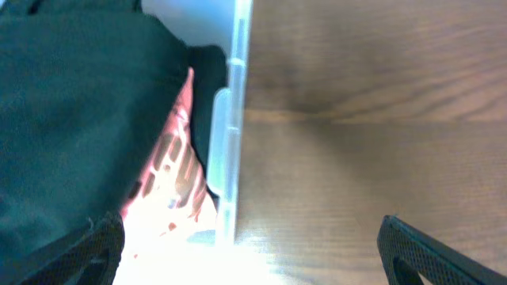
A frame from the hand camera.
How far laterally do the gripper fingers have to travel to be aligned with the pink garment near 169,212?
7.1 centimetres left
what's the forward distance to the pink garment near 169,212 from the fingertips along the approach axis
10.3 centimetres
